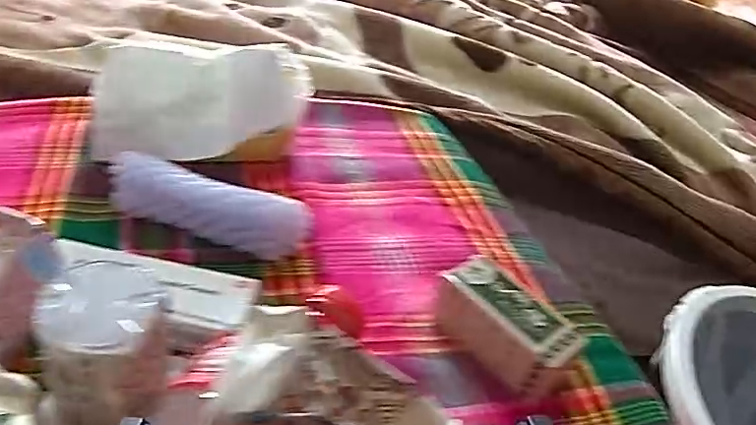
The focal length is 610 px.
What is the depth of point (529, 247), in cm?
36.8
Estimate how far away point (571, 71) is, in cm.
78.3
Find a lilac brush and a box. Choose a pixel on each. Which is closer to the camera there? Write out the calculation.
Lilac brush: pixel (261, 223), depth ~ 30.6 cm
Box: pixel (507, 330), depth ~ 26.1 cm
Compare the depths: 26.1 < 30.6
Closer to the camera: box
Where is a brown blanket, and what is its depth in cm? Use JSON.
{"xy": [665, 103], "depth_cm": 73.8}
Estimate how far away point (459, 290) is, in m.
0.28
